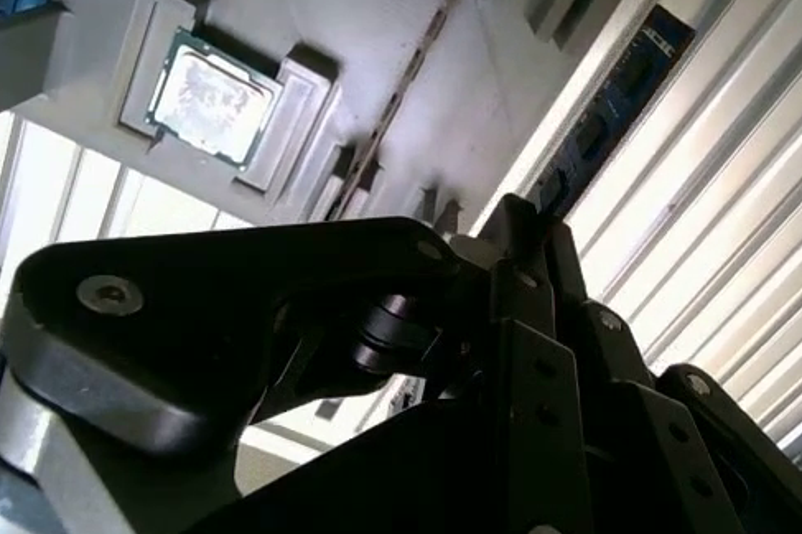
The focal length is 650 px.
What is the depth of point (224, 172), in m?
0.24
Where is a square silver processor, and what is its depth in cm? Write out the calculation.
Pixel: (213, 103)
Edge pixels: (191, 144), (230, 58)
Span in the image = √((230 − 191)² + (144 − 58)²) = 94 px
Real span ≈ 3.4 cm
Depth = focal length × real span / span in the image = 650 × 3.4 / 94 = 23.5 cm
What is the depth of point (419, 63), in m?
0.23
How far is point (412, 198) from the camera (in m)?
0.26
